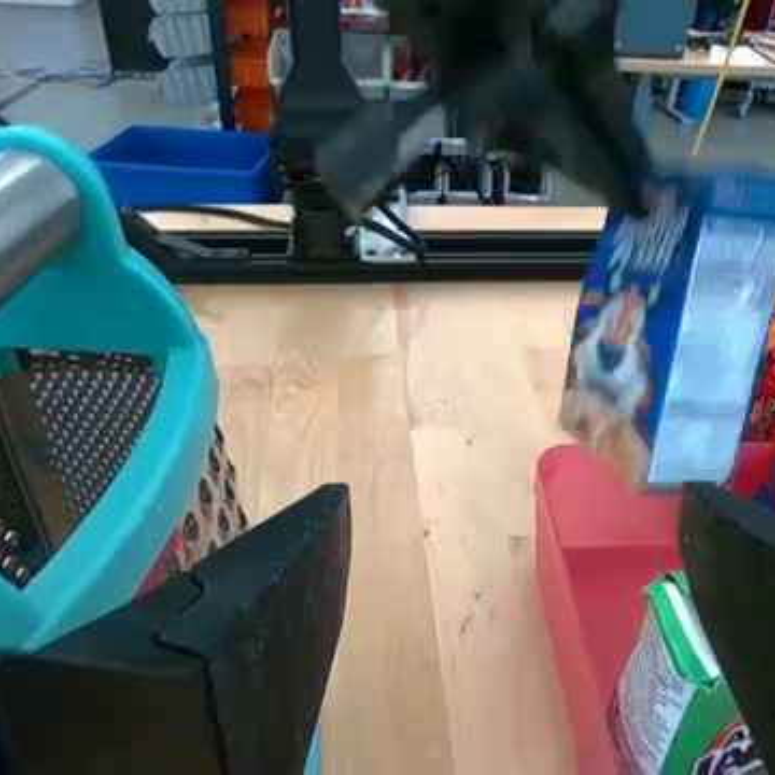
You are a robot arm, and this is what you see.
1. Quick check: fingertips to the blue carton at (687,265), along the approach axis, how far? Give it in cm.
14.2
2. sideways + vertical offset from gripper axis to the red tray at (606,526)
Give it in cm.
7.6 to the right, then 14.5 down
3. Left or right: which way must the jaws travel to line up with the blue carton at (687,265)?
right
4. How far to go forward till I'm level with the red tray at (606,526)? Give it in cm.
23.0
